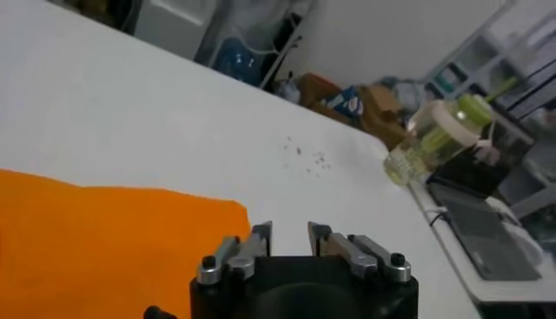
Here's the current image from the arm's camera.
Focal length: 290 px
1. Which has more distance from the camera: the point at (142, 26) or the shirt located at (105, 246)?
the point at (142, 26)
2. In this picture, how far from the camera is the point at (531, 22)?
6.6 ft
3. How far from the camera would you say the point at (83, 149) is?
1.0 ft
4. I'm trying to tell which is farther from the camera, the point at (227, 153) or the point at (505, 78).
the point at (505, 78)
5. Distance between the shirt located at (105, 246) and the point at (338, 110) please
6.4 ft
